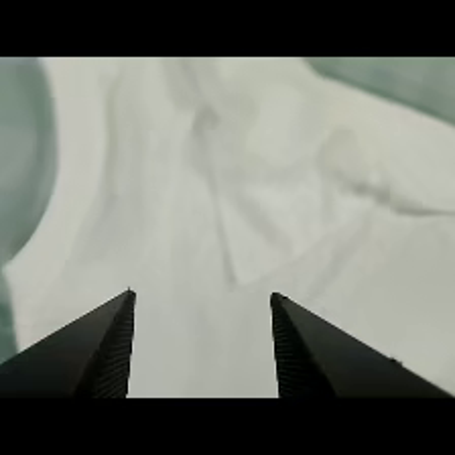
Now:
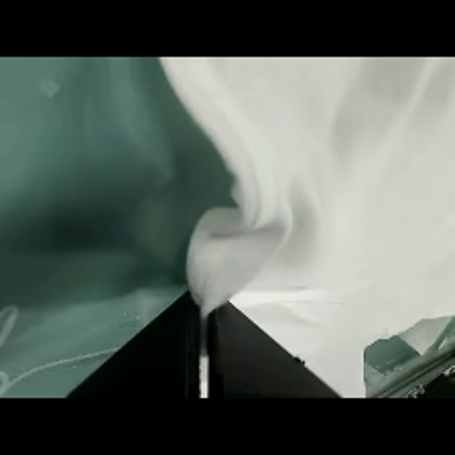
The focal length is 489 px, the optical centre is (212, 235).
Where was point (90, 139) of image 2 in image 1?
out of view
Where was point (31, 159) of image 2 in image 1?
out of view
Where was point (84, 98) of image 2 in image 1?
out of view
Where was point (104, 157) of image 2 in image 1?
out of view
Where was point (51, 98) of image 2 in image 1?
out of view
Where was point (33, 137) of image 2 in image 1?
out of view
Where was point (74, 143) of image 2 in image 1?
out of view
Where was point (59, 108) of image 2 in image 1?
out of view
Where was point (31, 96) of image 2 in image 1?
out of view
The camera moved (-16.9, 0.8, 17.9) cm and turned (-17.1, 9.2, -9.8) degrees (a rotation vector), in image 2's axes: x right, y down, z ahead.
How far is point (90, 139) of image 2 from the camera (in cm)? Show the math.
In image 1: out of view, so can't triangulate
Depth by eye ≈ 11.7 cm
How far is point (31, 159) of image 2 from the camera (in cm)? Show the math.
In image 1: out of view, so can't triangulate
Depth by eye ≈ 11.1 cm
